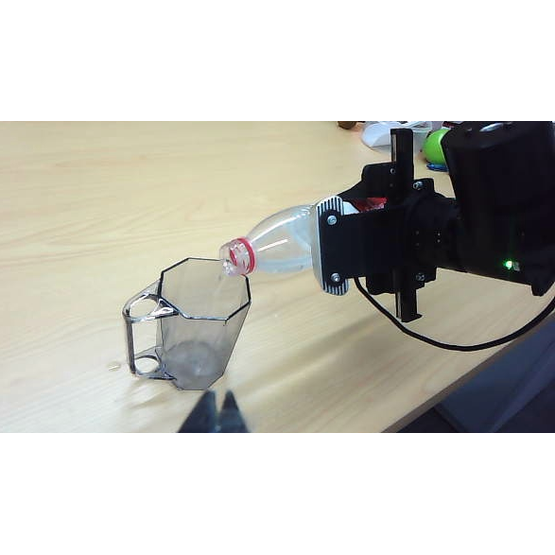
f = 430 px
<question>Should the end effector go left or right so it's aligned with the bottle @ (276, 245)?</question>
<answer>right</answer>
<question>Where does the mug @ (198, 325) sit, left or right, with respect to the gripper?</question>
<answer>left</answer>
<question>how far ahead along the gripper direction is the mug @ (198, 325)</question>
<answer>20.0 cm</answer>
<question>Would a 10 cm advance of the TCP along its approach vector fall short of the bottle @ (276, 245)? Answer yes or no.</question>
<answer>yes</answer>
